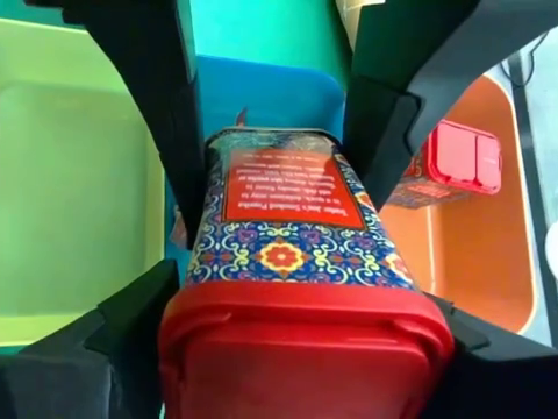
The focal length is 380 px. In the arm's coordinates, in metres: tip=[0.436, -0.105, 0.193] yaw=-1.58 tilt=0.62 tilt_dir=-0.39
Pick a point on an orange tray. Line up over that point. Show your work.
Orange tray: at (500, 233)
Spot straight below the gripper: (262, 277)
Error right in the image ≈ 0.256 m
Error up in the image ≈ 0.044 m
Image right, in the arm's axes = (cos(yaw), sin(yaw)) = (cos(-1.58), sin(-1.58)) = (-0.009, -1.000)
Image up, in the arm's axes = (-sin(yaw), cos(yaw)) = (1.000, -0.009)
Move = error right * image right + error up * image up = 0.256 * (-0.009, -1.000) + 0.044 * (1.000, -0.009) = (0.042, -0.256) m
Target = tip + move = (0.436, -0.105) + (0.042, -0.256) = (0.478, -0.361) m
Distance to move = sqrt(0.042^2 + (-0.256)^2) = 0.259 m
Lined up before moving (within 0.02 m)? 0.259 >= 0.02, so no
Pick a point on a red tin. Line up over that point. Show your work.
Red tin: at (466, 157)
Spot straight below the gripper: (262, 277)
Error right in the image ≈ 0.186 m
Error up in the image ≈ 0.089 m
Image right, in the arm's axes = (cos(yaw), sin(yaw)) = (cos(-1.58), sin(-1.58)) = (-0.009, -1.000)
Image up, in the arm's axes = (-sin(yaw), cos(yaw)) = (1.000, -0.009)
Move = error right * image right + error up * image up = 0.186 * (-0.009, -1.000) + 0.089 * (1.000, -0.009) = (0.087, -0.187) m
Target = tip + move = (0.436, -0.105) + (0.087, -0.187) = (0.523, -0.292) m
Distance to move = sqrt(0.087^2 + (-0.187)^2) = 0.206 m
Lined up before moving (within 0.02 m)? 0.206 >= 0.02, so no
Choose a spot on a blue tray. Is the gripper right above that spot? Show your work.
Blue tray: at (257, 94)
Spot straight below the gripper: (262, 277)
Error right in the image ≈ 0.053 m
Error up in the image ≈ 0.143 m
Image right, in the arm's axes = (cos(yaw), sin(yaw)) = (cos(-1.58), sin(-1.58)) = (-0.009, -1.000)
Image up, in the arm's axes = (-sin(yaw), cos(yaw)) = (1.000, -0.009)
Move = error right * image right + error up * image up = 0.053 * (-0.009, -1.000) + 0.143 * (1.000, -0.009) = (0.143, -0.054) m
Target = tip + move = (0.436, -0.105) + (0.143, -0.054) = (0.579, -0.159) m
Distance to move = sqrt(0.143^2 + (-0.054)^2) = 0.153 m
Lined up (within 0.02 m)? 0.153 >= 0.02, so no
